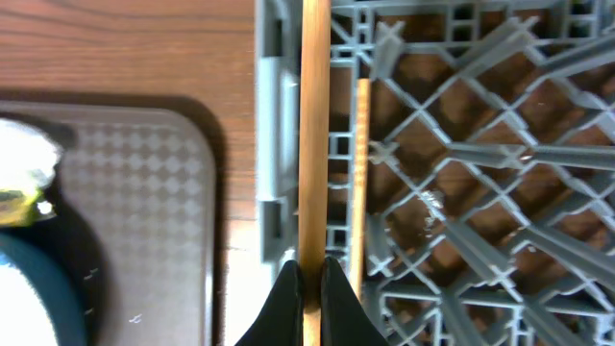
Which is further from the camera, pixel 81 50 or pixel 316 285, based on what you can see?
pixel 81 50

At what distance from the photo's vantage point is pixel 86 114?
267 millimetres

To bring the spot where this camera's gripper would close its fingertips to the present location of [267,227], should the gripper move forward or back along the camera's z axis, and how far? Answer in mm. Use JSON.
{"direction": "forward", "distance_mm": 59}

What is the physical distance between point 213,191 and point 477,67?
0.674ft

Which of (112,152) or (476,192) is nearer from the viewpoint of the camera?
(476,192)

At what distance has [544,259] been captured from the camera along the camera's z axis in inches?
8.62

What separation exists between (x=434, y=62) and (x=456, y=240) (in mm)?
122

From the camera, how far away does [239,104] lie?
248mm

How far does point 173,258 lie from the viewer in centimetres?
26.8

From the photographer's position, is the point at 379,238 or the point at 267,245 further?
the point at 379,238

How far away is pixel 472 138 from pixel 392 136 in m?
0.053

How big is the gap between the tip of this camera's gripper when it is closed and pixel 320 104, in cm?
5.4

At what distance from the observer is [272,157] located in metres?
0.146

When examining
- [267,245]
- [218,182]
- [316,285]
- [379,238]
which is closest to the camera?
[316,285]

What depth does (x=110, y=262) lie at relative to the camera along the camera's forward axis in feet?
0.915

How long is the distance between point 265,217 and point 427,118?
127mm

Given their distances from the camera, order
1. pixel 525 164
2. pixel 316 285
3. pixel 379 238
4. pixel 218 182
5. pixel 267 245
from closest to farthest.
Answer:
pixel 316 285 → pixel 267 245 → pixel 379 238 → pixel 525 164 → pixel 218 182

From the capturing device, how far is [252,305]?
0.263m

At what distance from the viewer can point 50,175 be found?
0.888 ft

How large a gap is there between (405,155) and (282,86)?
0.390 feet

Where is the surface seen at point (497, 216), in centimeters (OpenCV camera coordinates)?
(13.8, 3.2, 22.2)

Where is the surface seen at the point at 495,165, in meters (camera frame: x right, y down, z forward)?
(0.088, -0.003, 0.142)

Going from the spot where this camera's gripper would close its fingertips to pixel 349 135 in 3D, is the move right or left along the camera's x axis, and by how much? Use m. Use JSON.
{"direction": "right", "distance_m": 0.031}

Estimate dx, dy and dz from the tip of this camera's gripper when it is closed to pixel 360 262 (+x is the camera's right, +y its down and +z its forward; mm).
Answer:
(40, 30, 128)

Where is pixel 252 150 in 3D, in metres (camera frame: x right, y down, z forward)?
(-0.042, -0.017, 0.250)

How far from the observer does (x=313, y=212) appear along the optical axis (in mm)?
82

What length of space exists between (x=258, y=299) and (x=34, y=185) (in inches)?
8.48
